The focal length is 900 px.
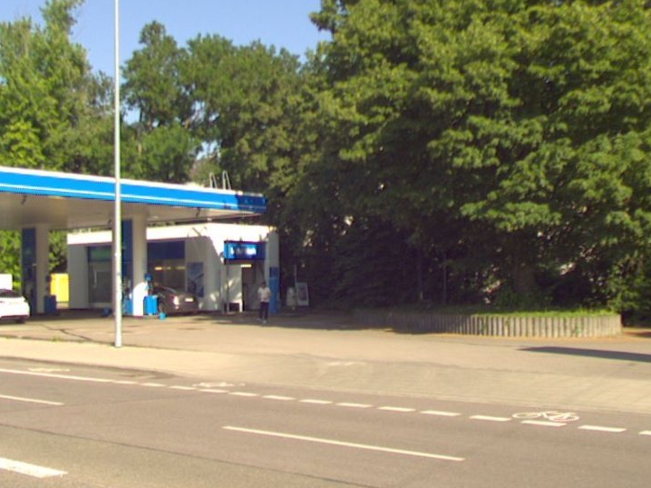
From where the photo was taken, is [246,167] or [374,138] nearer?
[374,138]

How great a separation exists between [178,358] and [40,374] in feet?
10.4

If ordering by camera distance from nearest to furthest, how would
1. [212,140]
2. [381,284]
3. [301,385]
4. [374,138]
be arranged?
[301,385]
[374,138]
[381,284]
[212,140]

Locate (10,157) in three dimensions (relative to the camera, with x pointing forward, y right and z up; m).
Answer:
(60.74, -21.92, 5.85)

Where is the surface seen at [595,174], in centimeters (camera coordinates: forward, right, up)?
(2559, 733, 183)

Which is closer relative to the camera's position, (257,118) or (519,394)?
(519,394)

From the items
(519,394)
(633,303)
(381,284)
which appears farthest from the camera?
(633,303)

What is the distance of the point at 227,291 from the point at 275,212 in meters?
11.6

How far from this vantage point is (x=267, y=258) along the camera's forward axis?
48.8 m

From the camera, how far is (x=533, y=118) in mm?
26126

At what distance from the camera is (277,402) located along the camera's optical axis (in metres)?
13.2

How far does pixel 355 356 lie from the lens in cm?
2039

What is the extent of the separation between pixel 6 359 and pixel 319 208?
2618 cm

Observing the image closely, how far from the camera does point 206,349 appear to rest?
22040 millimetres

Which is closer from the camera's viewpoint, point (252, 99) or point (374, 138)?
point (374, 138)

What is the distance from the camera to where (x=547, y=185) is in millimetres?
25951

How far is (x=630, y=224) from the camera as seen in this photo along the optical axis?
26.0 meters

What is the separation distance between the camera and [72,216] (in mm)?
39656

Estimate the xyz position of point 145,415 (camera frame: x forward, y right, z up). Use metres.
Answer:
(11.12, -2.29, -2.10)

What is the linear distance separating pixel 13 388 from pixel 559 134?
17.4m

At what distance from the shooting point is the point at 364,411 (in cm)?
1227

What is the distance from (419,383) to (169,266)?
110 ft

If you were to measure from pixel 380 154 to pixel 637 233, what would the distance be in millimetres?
7593
